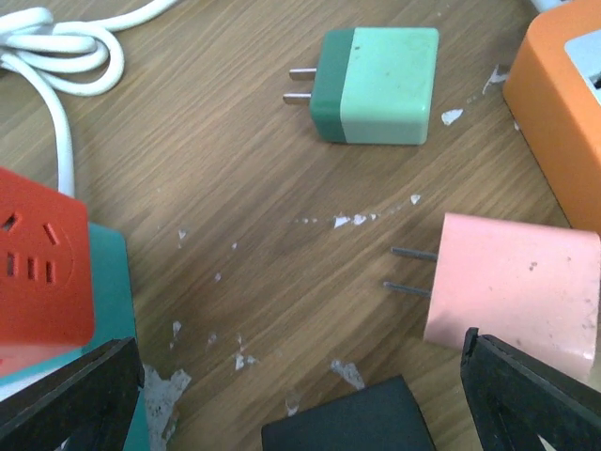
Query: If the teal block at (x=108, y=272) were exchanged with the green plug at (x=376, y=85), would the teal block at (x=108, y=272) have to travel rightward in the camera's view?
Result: yes
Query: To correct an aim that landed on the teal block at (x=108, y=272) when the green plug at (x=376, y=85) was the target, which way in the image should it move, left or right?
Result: right
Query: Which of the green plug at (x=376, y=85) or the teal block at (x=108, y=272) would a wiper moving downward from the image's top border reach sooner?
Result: the green plug
